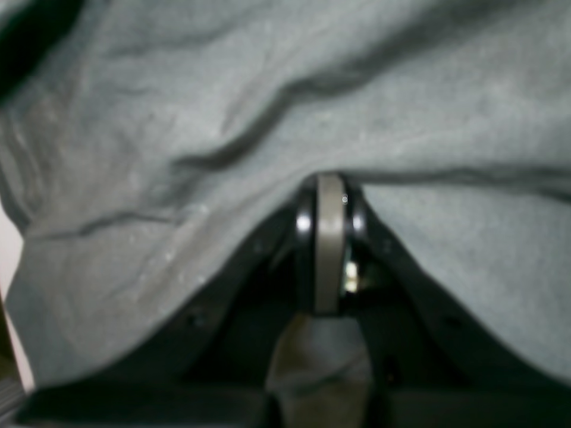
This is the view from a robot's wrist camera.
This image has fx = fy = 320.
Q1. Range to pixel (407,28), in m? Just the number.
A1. 0.116

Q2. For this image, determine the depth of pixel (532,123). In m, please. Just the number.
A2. 0.104

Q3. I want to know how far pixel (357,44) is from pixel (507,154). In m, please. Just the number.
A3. 0.068

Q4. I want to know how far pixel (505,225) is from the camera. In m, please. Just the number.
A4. 0.112

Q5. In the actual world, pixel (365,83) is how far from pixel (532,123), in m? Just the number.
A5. 0.062

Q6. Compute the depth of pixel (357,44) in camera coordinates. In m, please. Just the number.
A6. 0.120

